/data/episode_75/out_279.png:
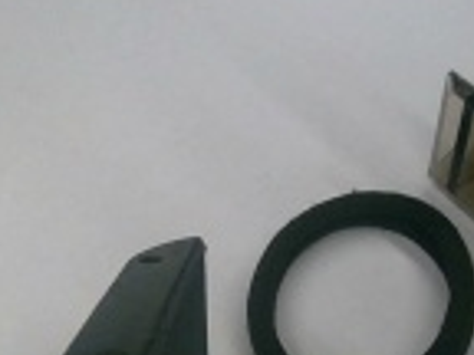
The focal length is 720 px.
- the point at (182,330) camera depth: 8 centimeters.
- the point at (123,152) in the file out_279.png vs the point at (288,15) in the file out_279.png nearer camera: The point at (123,152) in the file out_279.png.
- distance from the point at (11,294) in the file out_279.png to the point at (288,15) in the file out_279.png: 10 centimeters.
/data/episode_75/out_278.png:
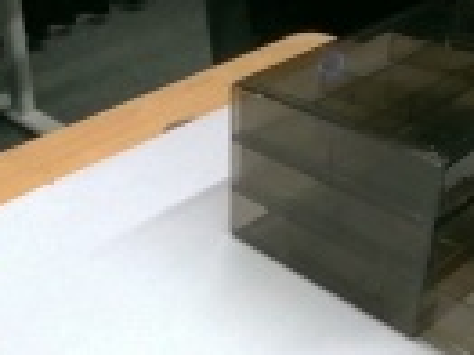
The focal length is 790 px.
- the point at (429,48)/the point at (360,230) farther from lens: The point at (429,48).
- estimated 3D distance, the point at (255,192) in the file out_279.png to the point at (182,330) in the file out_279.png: 7 centimeters.
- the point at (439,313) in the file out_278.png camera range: 40 centimeters.
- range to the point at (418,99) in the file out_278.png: 53 centimeters.
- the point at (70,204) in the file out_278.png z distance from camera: 53 centimeters.
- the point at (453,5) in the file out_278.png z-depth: 53 centimeters.
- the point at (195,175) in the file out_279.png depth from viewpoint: 15 centimeters.
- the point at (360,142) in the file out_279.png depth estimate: 16 centimeters.
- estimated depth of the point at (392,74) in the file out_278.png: 52 centimeters.
